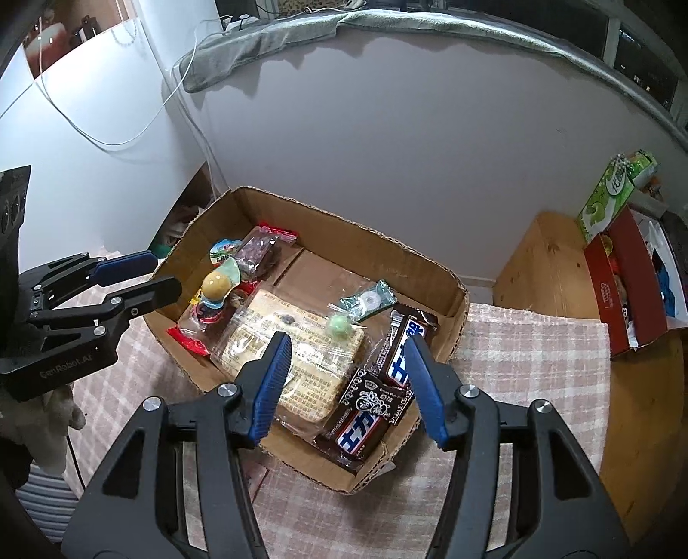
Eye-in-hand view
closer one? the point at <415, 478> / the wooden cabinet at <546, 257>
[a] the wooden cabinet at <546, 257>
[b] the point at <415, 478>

[b] the point at <415, 478>

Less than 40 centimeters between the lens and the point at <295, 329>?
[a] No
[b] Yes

[b] Yes

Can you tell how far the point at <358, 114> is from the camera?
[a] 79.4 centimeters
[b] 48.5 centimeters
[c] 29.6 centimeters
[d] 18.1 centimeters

[b] 48.5 centimeters

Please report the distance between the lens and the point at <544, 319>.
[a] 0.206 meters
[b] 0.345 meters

[a] 0.206 meters

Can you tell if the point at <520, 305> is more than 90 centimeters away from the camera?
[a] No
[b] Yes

[a] No

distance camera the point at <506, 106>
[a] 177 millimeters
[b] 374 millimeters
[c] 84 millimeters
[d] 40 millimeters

[b] 374 millimeters

